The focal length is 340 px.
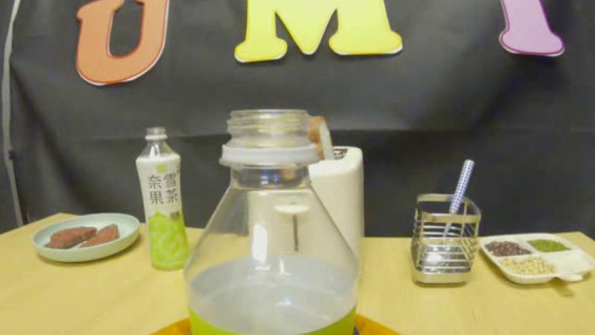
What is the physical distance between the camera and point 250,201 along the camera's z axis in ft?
0.361

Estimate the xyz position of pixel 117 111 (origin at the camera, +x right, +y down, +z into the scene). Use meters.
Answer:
(-0.418, -0.157, 0.709)

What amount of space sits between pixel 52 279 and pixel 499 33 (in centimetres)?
91.4

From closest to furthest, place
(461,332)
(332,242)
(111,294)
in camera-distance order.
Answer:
1. (332,242)
2. (461,332)
3. (111,294)

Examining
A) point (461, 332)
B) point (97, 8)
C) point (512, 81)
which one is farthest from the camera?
point (97, 8)

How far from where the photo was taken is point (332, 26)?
62.3cm

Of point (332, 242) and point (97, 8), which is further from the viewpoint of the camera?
point (97, 8)

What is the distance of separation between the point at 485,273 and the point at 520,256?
0.061m

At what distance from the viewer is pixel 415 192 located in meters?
0.627

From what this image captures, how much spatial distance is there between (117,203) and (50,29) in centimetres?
64.8

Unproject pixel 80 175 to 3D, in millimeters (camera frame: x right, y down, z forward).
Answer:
(-545, 17, 733)

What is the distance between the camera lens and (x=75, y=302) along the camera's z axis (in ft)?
1.023

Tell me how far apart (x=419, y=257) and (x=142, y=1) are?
856mm

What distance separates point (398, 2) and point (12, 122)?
1.086 metres

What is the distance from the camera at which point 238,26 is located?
65.6cm

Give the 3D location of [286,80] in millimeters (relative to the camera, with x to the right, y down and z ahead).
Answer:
(-20, -195, 650)

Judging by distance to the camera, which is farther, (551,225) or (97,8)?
(97,8)

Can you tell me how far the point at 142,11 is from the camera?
688mm

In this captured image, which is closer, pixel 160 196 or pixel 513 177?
pixel 160 196

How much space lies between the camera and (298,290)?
0.097 m

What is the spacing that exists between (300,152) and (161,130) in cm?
35.4

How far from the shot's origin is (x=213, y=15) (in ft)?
2.174

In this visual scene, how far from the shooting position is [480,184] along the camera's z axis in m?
0.597
